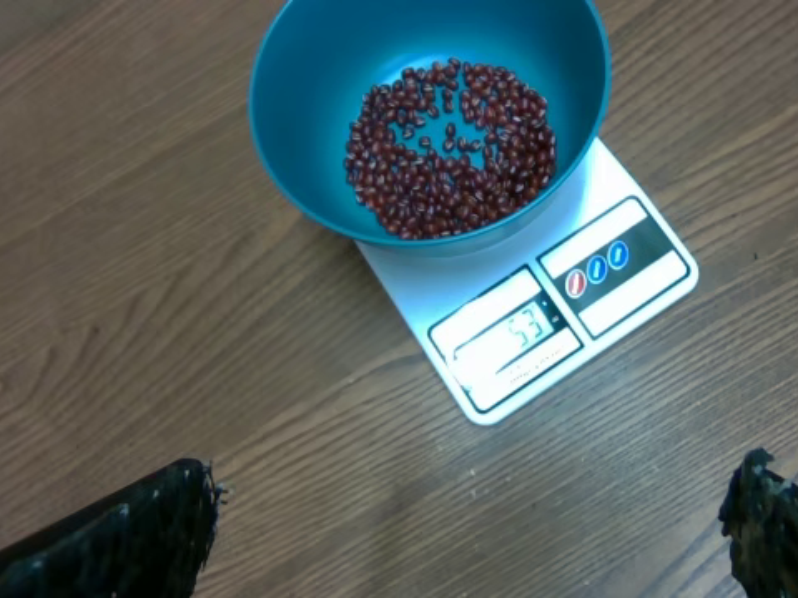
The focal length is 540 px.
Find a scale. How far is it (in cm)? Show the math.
Position in the image: (514, 308)
Endpoints: (417, 340), (646, 195)
Apparent size = sqrt((646 - 417)^2 + (340 - 195)^2) = 271 px
Actual size ≈ 15.3 cm
Distance from the camera = focal length * actual size / apparent size = 540 * 15.3 / 271 = 30.5 cm
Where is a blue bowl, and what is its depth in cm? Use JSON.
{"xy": [339, 44], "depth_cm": 29.0}
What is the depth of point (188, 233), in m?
0.355
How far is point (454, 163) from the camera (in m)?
0.300
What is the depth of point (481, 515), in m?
0.291
